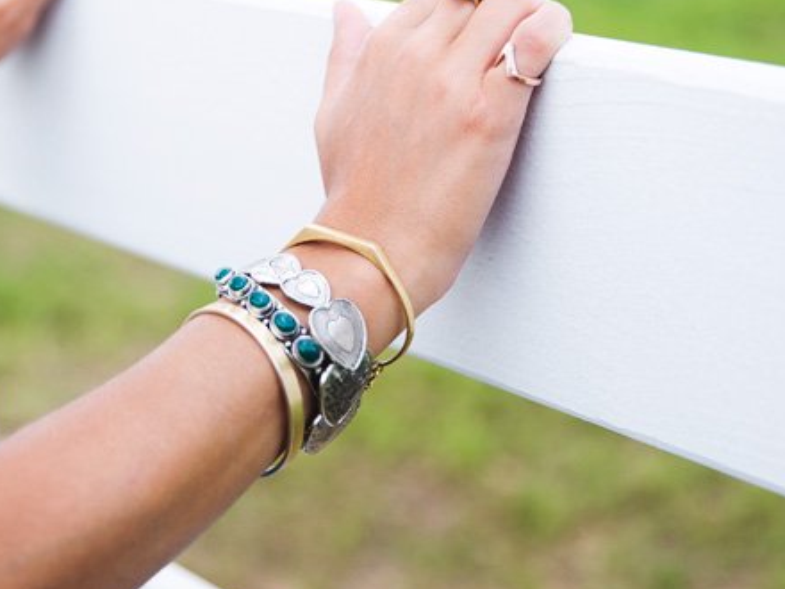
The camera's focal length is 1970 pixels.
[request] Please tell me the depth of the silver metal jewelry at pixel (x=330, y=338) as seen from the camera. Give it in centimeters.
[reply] In camera coordinates, the silver metal jewelry at pixel (x=330, y=338) has a depth of 63.5 cm.
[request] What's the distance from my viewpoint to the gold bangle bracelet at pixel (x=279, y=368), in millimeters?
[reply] The gold bangle bracelet at pixel (x=279, y=368) appears at a camera distance of 629 mm.
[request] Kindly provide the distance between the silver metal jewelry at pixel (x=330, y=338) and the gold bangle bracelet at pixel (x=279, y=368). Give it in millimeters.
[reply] The 3D distance between the silver metal jewelry at pixel (x=330, y=338) and the gold bangle bracelet at pixel (x=279, y=368) comes to 20 mm.
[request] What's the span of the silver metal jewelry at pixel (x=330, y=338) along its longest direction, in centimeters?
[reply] From one end to the other, the silver metal jewelry at pixel (x=330, y=338) is roughly 5.7 cm.
